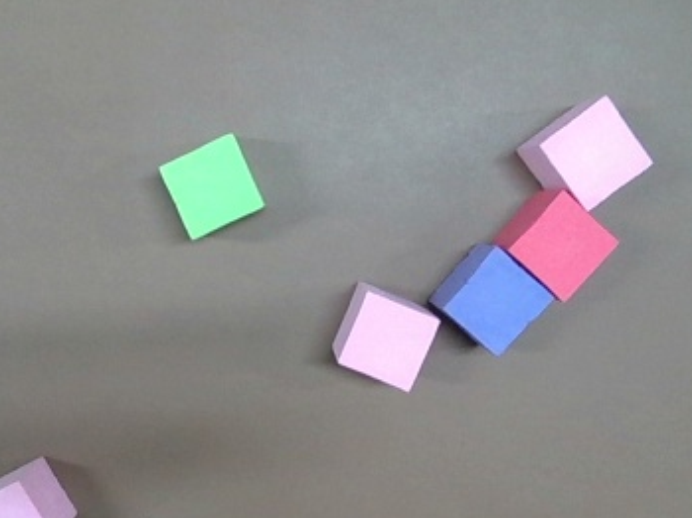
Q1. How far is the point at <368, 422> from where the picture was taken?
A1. ~25.2 inches

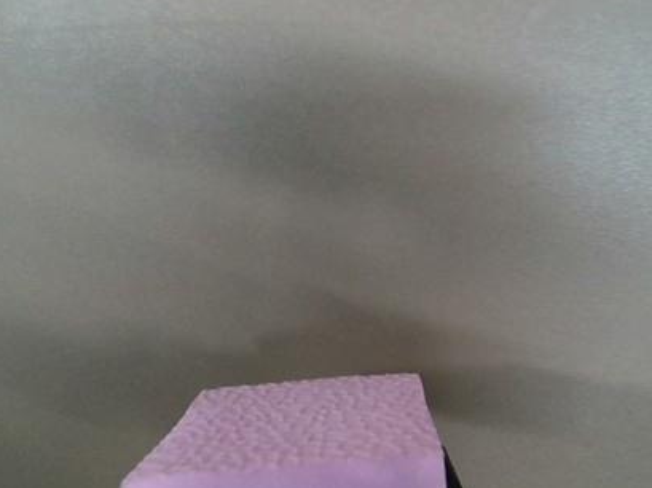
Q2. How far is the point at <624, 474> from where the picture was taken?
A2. ~7.6 inches

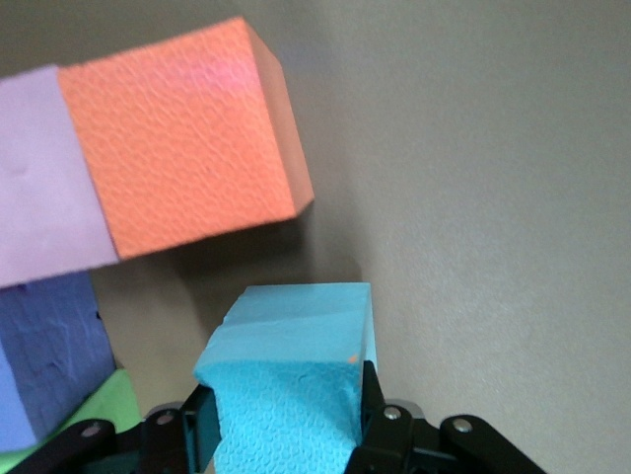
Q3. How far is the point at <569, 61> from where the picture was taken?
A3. ~6.3 inches

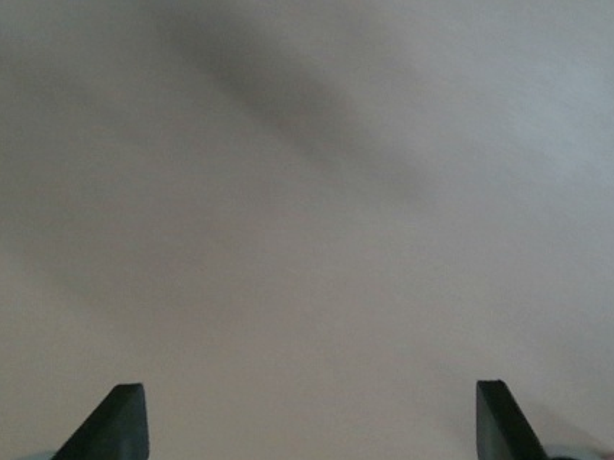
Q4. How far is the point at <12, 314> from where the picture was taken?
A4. ~17.2 inches

